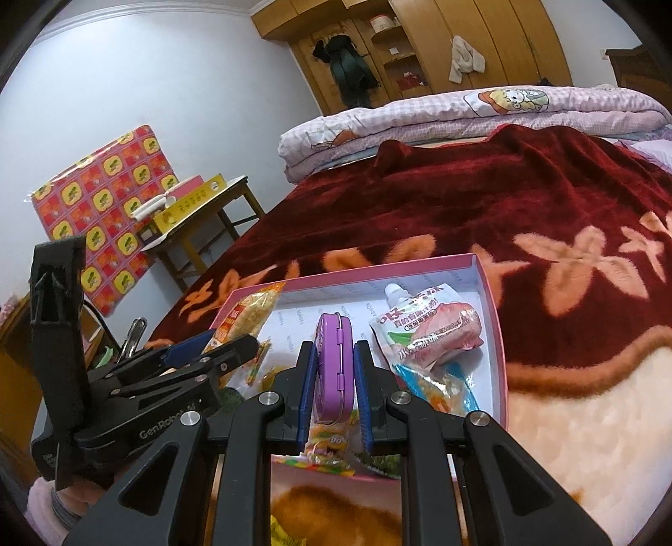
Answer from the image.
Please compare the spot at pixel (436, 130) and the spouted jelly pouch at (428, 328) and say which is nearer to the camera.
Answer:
The spouted jelly pouch at (428, 328) is nearer.
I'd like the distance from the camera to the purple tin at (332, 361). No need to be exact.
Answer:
Roughly 11 centimeters.
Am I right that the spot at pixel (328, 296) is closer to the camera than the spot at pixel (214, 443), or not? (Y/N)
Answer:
N
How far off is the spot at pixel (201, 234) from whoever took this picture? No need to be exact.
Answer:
The depth is 148 centimeters.
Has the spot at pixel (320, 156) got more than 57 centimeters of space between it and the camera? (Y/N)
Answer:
Y
